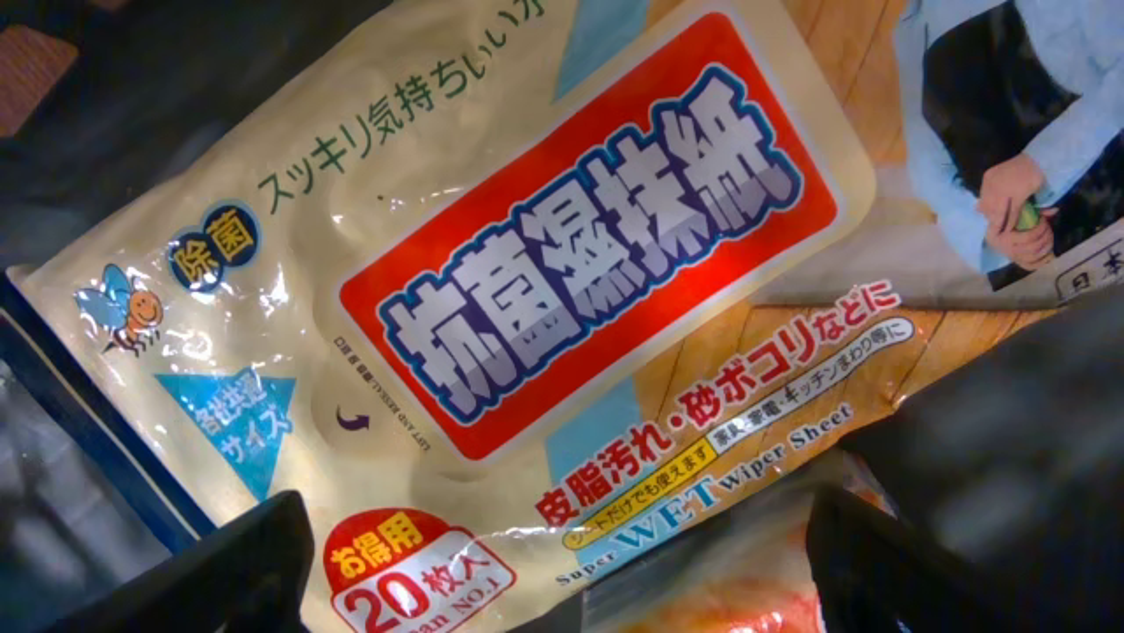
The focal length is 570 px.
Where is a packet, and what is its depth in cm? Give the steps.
Location: (418, 319)
Edge pixels: (340, 42), (658, 542)
Size in pixels = √((658 - 340)² + (542 - 42)²) = 593 px
True size ≈ 11.5 cm
Distance from the camera = focal length · true size / size in pixels = 570 · 11.5 / 593 = 11.1 cm
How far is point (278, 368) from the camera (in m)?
0.11
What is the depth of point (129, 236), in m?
0.11
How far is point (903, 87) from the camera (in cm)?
9.1
